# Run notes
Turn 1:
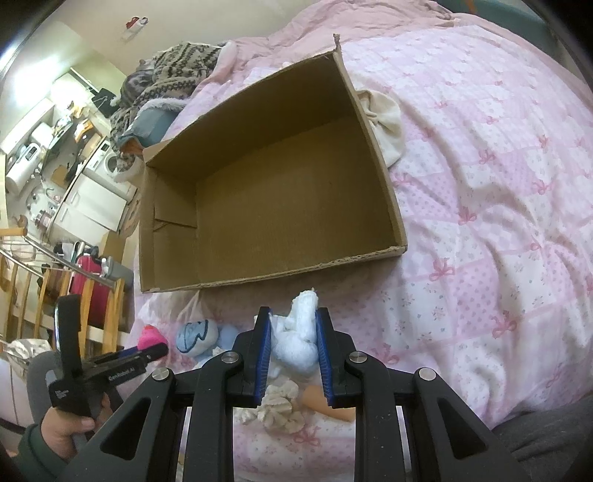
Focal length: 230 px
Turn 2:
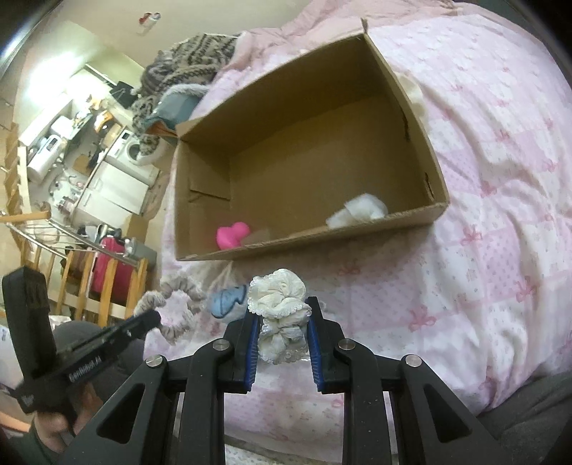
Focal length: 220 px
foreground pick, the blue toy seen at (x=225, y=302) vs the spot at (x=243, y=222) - the blue toy seen at (x=225, y=302)
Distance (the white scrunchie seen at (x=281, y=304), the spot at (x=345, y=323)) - 11.5 cm
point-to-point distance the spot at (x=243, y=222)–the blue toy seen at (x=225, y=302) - 13.7 cm
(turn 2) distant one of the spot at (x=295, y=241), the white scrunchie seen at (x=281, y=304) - the spot at (x=295, y=241)
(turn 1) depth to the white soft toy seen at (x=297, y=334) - 10.1 cm
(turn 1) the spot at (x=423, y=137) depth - 24.3 cm
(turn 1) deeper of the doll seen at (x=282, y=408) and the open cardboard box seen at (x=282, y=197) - the open cardboard box
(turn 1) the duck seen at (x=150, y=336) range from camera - 24.5 cm
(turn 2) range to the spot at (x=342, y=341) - 7.8 cm
